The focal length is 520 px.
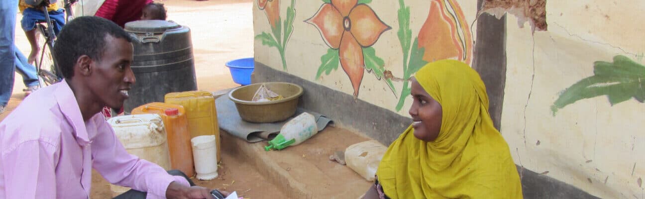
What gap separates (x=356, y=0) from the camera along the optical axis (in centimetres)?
371

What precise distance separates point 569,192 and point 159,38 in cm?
345

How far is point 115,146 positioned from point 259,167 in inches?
67.0

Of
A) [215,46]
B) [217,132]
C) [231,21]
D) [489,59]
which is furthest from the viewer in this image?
[231,21]

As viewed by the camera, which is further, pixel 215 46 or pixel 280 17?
pixel 215 46

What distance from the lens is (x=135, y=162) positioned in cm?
234

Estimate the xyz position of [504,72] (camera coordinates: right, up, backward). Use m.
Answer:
(0.93, 0.14, -2.65)

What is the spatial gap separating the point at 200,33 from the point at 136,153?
8767 mm

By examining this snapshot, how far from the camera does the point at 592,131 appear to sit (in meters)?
2.26

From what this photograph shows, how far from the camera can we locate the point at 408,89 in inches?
132

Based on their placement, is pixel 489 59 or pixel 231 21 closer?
pixel 489 59

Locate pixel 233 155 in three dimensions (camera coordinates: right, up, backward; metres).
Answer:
(-0.74, -0.47, -4.29)

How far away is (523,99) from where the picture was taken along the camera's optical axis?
2.57 meters

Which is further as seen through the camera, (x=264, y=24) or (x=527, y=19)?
(x=264, y=24)

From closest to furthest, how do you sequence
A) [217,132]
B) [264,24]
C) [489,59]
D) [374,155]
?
[489,59]
[374,155]
[217,132]
[264,24]

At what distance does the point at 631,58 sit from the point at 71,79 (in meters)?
2.13

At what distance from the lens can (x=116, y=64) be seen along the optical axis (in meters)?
1.86

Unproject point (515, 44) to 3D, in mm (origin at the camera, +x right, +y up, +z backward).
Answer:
(947, 270, -2545)

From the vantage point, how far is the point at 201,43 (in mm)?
10500

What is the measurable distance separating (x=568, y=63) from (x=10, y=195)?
2245 mm

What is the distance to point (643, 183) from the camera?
2123 millimetres

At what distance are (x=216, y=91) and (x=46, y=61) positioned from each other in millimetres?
2374

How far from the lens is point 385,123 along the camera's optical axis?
3.61m
